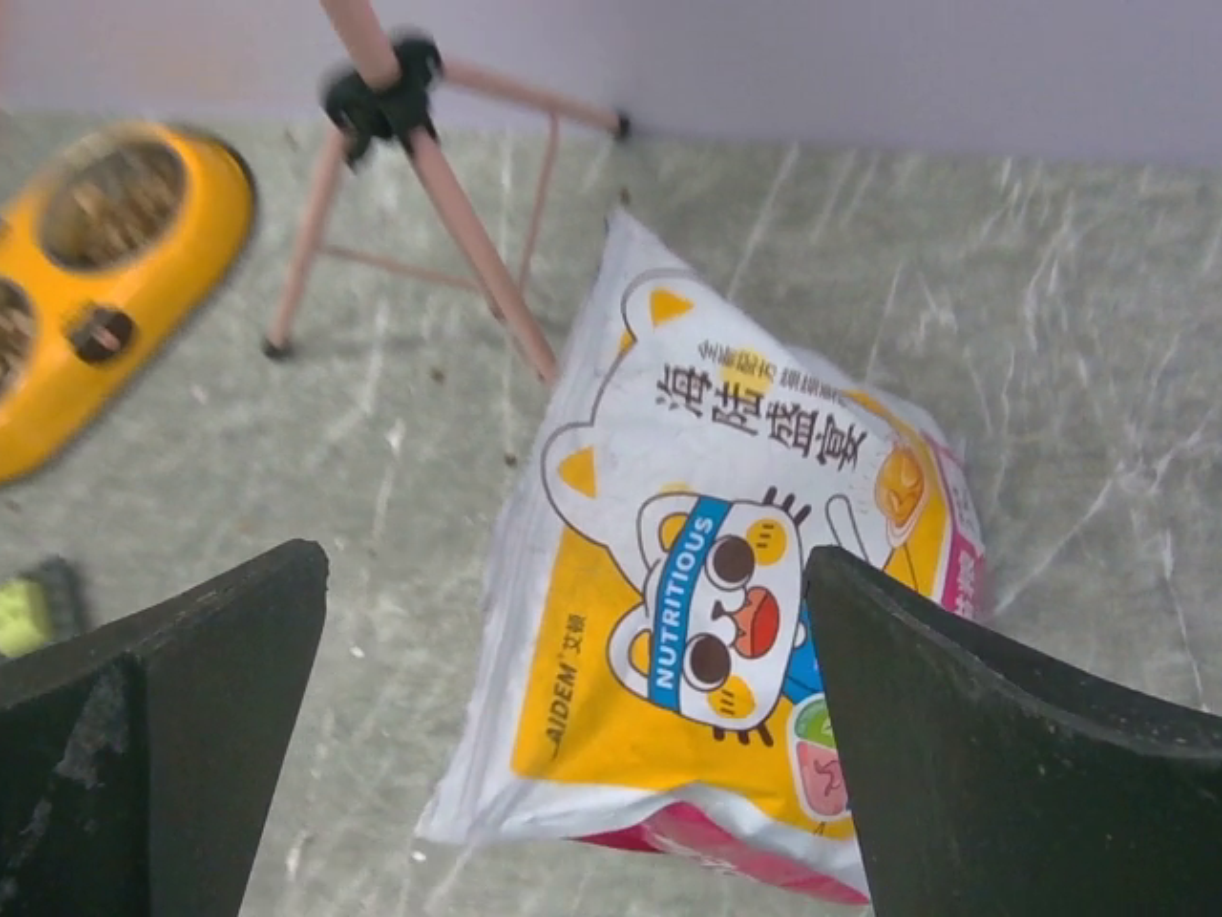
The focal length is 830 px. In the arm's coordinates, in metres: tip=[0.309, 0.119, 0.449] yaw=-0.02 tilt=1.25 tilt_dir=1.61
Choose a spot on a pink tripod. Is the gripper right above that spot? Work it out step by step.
Pink tripod: at (379, 106)
Going straight down, the gripper lands at: (678, 689)
Gap right in the image ≈ -0.126 m
Gap up in the image ≈ 0.262 m
Image right, in the arm's axes = (cos(yaw), sin(yaw)) = (cos(-0.02), sin(-0.02)) = (1.000, -0.020)
Image up, in the arm's axes = (-sin(yaw), cos(yaw)) = (0.020, 1.000)
Move = gap right × image right + gap up × image up = -0.126 × (1.000, -0.020) + 0.262 × (0.020, 1.000) = (-0.121, 0.265) m
Goal = tip + move = (0.309, 0.119) + (-0.121, 0.265) = (0.188, 0.384) m
Distance to move = √((-0.121)² + 0.265²) = 0.291 m
Lined up (within 0.02 m)? 0.291 ≥ 0.02, so no
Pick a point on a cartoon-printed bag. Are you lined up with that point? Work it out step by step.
Cartoon-printed bag: at (722, 457)
Going straight down, the gripper lands at: (678, 689)
Gap right in the image ≈ 0.025 m
Gap up in the image ≈ 0.105 m
Image right, in the arm's axes = (cos(yaw), sin(yaw)) = (cos(-0.02), sin(-0.02)) = (1.000, -0.020)
Image up, in the arm's axes = (-sin(yaw), cos(yaw)) = (0.020, 1.000)
Move = gap right × image right + gap up × image up = 0.025 × (1.000, -0.020) + 0.105 × (0.020, 1.000) = (0.027, 0.104) m
Goal = tip + move = (0.309, 0.119) + (0.027, 0.104) = (0.336, 0.223) m
Distance to move = √(0.027² + 0.104²) = 0.107 m
Lined up (within 0.02 m)? 0.107 ≥ 0.02, so no
